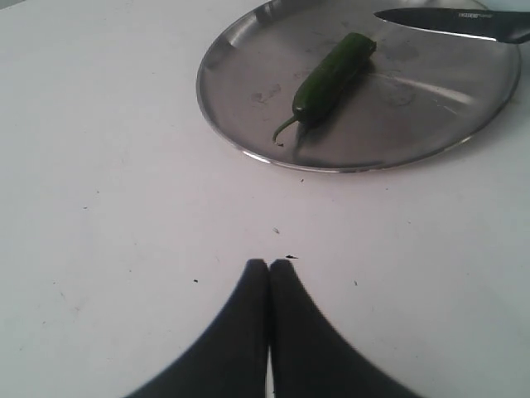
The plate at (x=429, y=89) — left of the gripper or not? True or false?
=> false
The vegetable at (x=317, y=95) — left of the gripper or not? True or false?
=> false
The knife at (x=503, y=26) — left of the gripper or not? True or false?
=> false
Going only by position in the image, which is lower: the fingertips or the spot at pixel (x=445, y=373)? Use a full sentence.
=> In the image, the spot at pixel (x=445, y=373) appears lower than the fingertips.
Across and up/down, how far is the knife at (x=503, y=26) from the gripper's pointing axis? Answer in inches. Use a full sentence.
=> Aligning the claw with the knife at (x=503, y=26) in the gripper's own frame takes 8 in to the right and 3 in up.
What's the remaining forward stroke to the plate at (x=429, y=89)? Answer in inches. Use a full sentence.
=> The forward offset of the plate at (x=429, y=89) from the gripper's fingertips along the approach axis is 9 in.
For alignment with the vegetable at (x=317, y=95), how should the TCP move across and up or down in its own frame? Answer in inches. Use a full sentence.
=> Aligning the claw with the vegetable at (x=317, y=95) in the end effector's frame takes 2 in to the right and 1 in up.
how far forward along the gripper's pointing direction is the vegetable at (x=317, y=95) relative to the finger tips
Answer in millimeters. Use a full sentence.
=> The along-axis distance from the fingertips to the vegetable at (x=317, y=95) works out to 218 mm.
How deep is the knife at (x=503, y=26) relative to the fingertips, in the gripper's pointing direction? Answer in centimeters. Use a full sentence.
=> To be level with the knife at (x=503, y=26), the gripper must still advance 25 cm.
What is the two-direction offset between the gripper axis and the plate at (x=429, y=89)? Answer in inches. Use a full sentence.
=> Aligning the claw with the plate at (x=429, y=89) in the gripper frame takes 5 in to the right and 1 in up.
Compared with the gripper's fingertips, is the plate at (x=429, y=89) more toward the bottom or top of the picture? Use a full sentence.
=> The plate at (x=429, y=89) is nearer the top of the picture than the gripper's fingertips.
